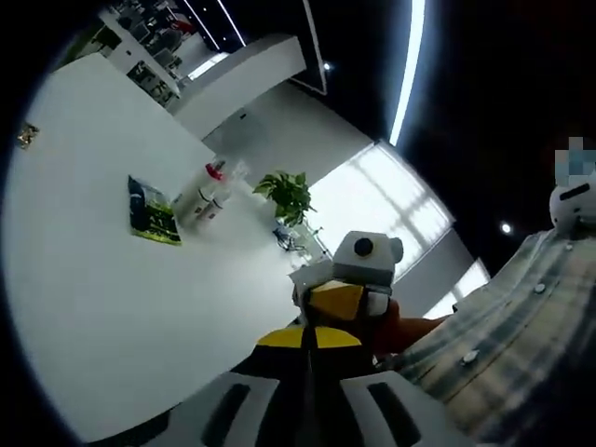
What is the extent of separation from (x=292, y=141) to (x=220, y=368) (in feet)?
10.538

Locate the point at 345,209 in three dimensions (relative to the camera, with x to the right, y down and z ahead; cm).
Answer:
(53.9, -35.7, 267.9)

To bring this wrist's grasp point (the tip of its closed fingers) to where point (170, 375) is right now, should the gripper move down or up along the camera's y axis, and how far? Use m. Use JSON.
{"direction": "down", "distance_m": 0.100}

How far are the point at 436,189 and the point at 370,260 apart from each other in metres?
3.090

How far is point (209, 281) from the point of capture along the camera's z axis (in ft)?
1.086

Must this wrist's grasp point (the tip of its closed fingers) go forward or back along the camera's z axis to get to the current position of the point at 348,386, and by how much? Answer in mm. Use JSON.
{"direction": "back", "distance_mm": 72}

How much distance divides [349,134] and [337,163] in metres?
0.602

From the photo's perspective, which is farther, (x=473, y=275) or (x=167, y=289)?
(x=473, y=275)

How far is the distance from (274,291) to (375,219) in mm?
2304

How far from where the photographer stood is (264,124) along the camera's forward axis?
120.15 inches

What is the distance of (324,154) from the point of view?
282.6cm

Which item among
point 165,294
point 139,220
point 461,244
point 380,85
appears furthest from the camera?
point 461,244

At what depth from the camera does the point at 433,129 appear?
1872mm

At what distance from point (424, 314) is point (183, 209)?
2894mm

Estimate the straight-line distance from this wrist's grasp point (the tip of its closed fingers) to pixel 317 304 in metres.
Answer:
0.021

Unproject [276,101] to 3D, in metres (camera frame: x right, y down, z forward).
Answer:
(-0.596, -2.578, 3.127)

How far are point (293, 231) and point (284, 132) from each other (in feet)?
7.791

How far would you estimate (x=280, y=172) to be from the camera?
1327 mm

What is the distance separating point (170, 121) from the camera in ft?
2.227

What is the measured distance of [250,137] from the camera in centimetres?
304.1

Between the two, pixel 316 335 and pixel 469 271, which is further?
pixel 469 271

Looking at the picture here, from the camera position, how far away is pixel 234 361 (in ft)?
0.771

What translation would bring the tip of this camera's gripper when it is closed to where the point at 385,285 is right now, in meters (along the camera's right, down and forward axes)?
(0.095, 0.009, 0.090)

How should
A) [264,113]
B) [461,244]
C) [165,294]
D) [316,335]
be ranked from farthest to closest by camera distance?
[264,113]
[461,244]
[165,294]
[316,335]

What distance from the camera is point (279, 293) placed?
60.5 cm

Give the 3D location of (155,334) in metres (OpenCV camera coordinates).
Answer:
(-0.173, 0.115, 0.154)

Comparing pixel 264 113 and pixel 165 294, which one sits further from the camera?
pixel 264 113
